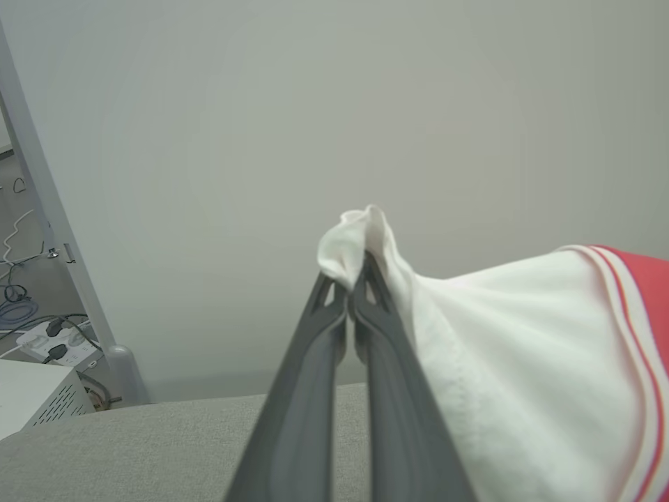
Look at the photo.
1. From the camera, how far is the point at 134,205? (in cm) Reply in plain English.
Measured from the camera, the point at 134,205 is 46.5 cm away.
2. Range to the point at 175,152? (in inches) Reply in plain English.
In this image, the depth of the point at 175,152 is roughly 17.0 in.
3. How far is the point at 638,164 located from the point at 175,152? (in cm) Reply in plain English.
distance from the point at 638,164 to the point at 175,152 is roughly 66.7 cm
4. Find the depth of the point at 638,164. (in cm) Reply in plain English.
The camera is separated from the point at 638,164 by 49.2 cm.
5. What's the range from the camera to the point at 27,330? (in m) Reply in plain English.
Looking through the camera, the point at 27,330 is about 0.942 m away.
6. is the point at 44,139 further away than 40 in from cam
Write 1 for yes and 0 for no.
0
